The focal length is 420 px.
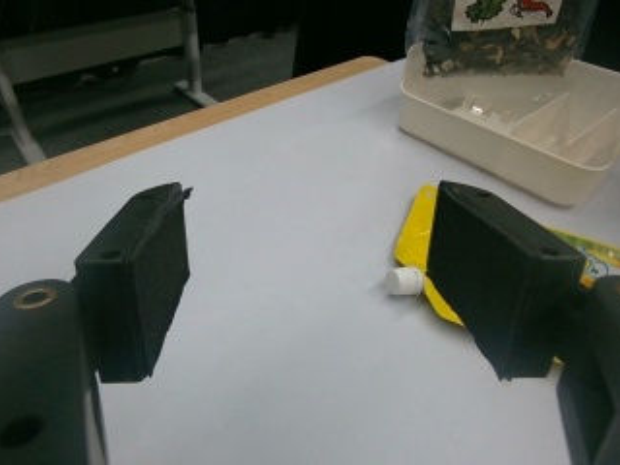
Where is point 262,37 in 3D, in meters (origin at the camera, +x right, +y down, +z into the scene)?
(-0.309, -1.261, 2.702)

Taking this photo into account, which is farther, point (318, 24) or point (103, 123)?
point (103, 123)

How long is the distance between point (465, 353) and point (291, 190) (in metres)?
0.211

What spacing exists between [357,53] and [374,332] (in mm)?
1455

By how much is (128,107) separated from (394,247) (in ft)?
5.985

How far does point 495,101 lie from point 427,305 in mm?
294

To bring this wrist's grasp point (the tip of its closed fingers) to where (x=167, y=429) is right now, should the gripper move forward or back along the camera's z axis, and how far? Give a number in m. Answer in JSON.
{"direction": "forward", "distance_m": 0.126}

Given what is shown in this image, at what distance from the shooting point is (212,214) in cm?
37.4

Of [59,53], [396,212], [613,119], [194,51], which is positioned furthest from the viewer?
[194,51]

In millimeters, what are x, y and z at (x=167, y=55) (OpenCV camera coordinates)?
(-765, -952, 2206)

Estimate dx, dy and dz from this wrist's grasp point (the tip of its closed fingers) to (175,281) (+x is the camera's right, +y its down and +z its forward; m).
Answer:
(-0.028, 0.016, -0.014)

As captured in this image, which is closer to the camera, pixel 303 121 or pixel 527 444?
pixel 527 444

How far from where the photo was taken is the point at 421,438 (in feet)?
0.812

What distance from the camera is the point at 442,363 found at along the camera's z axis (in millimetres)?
287

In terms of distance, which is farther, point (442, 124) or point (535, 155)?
point (442, 124)

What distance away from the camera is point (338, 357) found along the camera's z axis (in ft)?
0.922

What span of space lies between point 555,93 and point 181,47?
2.128 m

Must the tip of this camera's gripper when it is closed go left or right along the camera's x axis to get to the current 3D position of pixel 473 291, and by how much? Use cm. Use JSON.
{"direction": "right", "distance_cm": 3.7}

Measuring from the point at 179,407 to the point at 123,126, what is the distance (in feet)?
5.682

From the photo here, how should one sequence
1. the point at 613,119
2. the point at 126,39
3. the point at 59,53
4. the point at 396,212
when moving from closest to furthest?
the point at 396,212
the point at 613,119
the point at 59,53
the point at 126,39

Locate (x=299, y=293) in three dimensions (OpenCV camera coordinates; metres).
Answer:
(-0.008, 0.046, 0.318)

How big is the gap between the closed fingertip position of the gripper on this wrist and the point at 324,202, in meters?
0.296

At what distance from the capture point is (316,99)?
56.5cm

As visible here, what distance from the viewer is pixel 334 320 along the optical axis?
0.303 metres

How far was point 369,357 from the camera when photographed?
0.284m

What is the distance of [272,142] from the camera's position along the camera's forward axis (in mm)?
474

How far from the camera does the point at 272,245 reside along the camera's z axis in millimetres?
353
